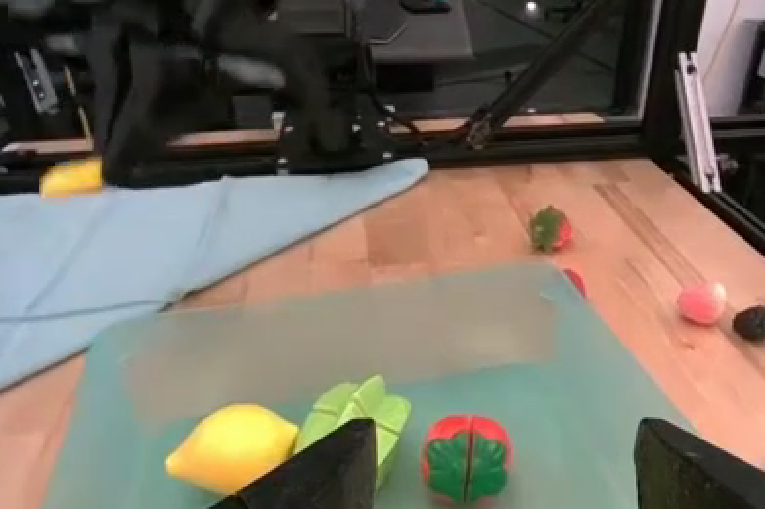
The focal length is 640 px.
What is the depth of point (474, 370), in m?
0.400
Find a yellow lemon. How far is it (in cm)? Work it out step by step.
Position in the image: (239, 441)
Edges: (185, 479), (279, 416)
Span in the image = sqrt((279 - 185)^2 + (479 - 416)^2) = 113 px
Physical span ≈ 5.2 cm
Depth = focal length * physical span / span in the image = 640 * 5.2 / 113 = 29.5 cm
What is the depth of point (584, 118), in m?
0.780
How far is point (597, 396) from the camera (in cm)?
34.2
